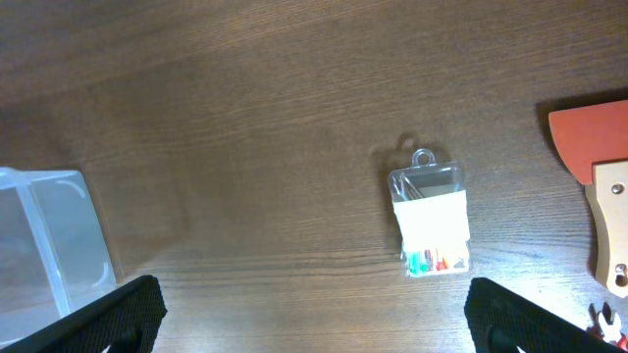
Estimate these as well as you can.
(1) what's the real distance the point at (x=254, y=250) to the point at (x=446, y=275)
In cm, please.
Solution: 21.5cm
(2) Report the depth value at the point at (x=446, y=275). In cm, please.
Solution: 33.8cm
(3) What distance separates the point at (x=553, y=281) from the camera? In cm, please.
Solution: 31.9cm
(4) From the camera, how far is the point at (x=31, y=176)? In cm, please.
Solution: 35.8cm
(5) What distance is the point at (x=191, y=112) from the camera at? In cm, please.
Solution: 36.7cm
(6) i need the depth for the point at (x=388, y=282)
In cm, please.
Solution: 35.1cm
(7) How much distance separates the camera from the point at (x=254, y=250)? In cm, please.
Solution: 37.5cm
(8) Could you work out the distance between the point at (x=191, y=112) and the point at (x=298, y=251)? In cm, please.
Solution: 20.2cm
